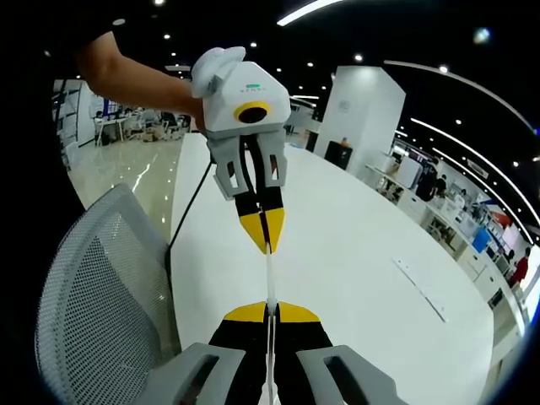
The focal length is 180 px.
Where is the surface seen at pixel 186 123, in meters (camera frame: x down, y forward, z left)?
(-2.635, 4.149, 2.385)

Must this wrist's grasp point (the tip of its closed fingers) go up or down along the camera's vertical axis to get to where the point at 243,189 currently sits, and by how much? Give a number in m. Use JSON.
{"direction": "up", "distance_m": 0.083}

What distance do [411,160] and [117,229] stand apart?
2784mm

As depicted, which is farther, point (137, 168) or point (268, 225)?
point (137, 168)

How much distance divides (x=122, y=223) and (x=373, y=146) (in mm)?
3127

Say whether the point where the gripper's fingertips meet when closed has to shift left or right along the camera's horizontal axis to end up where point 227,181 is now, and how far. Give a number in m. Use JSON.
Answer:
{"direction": "left", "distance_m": 0.054}

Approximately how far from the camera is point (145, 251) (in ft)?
0.825

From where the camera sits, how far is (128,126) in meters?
3.390

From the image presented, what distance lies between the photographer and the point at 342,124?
98.35 inches

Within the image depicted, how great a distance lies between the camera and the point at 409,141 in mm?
3870

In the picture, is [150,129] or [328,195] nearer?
[328,195]

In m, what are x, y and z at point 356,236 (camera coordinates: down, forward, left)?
(0.064, 0.514, -0.272)

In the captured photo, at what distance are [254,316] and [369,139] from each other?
118.41 inches

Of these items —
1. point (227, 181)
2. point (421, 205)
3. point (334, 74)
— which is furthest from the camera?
point (334, 74)

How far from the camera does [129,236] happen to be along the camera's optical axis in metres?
0.219

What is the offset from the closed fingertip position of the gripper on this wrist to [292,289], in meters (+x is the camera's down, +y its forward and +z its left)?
(0.079, 0.178, -0.029)

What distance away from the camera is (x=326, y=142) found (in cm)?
285.8

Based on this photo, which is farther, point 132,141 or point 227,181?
point 132,141

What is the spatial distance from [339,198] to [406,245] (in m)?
0.362

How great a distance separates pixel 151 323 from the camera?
0.174 m

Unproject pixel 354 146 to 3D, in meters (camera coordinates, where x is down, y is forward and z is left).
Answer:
(-1.078, 2.368, -1.299)

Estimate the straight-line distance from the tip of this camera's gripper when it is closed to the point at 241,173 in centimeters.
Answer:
11.6

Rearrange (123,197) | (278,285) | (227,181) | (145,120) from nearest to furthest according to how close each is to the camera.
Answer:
(227,181), (123,197), (278,285), (145,120)

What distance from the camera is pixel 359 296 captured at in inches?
12.38

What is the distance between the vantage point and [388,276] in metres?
0.383

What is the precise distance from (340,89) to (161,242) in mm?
3425

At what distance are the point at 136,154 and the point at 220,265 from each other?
434.6cm
